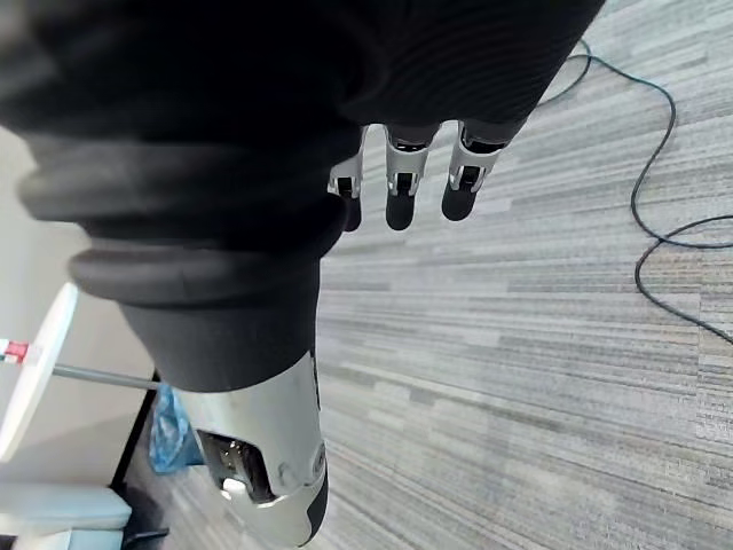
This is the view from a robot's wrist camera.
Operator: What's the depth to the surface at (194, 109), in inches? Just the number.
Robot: 1.5
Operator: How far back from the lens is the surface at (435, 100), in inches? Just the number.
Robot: 2.4
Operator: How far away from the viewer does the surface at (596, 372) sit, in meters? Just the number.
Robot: 0.553
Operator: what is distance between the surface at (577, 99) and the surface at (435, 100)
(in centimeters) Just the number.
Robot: 91.1
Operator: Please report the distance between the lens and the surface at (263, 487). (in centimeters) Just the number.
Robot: 7.5
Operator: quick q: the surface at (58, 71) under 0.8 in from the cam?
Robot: No.
